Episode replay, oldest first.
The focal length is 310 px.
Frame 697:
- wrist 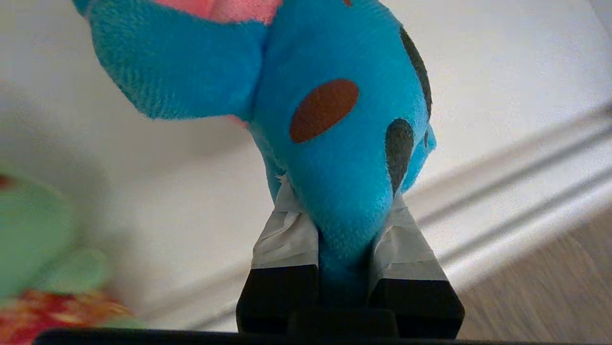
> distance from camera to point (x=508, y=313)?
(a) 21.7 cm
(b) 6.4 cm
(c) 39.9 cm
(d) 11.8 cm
c
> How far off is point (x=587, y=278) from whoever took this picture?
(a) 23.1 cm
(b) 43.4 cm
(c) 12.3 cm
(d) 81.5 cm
b
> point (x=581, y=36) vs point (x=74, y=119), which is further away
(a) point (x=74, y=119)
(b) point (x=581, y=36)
b
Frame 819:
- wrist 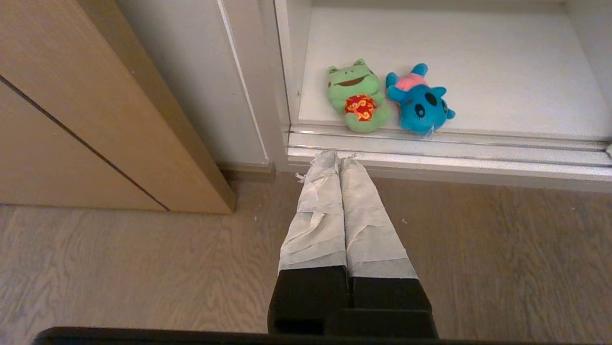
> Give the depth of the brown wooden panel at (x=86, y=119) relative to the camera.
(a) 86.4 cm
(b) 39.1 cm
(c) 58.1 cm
b
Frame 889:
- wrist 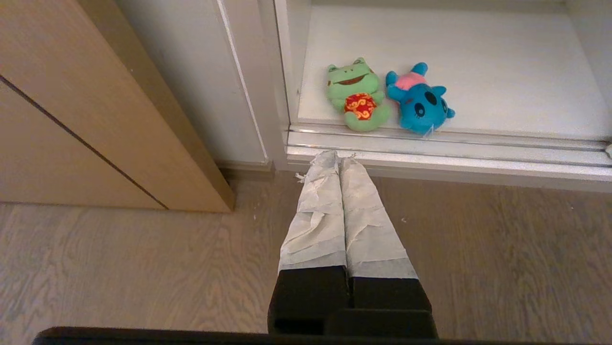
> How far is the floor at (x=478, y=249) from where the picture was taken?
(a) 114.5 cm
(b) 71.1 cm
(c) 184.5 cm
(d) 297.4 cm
b
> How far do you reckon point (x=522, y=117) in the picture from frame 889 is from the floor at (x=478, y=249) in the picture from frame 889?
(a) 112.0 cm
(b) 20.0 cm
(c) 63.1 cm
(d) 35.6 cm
d
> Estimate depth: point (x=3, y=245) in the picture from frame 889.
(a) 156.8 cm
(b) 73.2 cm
b
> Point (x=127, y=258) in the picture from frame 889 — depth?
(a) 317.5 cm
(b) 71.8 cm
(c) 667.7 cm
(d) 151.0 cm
b
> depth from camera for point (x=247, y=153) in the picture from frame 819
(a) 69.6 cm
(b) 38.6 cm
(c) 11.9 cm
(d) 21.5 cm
a
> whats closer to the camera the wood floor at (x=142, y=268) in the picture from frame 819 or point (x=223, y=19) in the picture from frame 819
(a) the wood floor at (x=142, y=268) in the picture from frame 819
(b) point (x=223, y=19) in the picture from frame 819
b
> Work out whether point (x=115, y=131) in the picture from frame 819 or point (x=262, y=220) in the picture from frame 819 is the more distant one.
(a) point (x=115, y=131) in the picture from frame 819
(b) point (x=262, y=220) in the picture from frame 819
b
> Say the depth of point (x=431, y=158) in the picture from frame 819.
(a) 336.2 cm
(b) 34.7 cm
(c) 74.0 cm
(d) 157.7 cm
c
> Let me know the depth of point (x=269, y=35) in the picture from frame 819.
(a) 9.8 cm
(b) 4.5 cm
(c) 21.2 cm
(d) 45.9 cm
d
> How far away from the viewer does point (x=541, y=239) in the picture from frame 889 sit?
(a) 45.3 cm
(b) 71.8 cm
b
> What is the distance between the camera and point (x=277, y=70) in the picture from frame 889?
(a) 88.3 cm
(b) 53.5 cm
b
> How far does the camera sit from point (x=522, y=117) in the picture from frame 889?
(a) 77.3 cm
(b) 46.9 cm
a
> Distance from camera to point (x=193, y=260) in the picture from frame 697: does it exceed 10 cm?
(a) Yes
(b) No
a
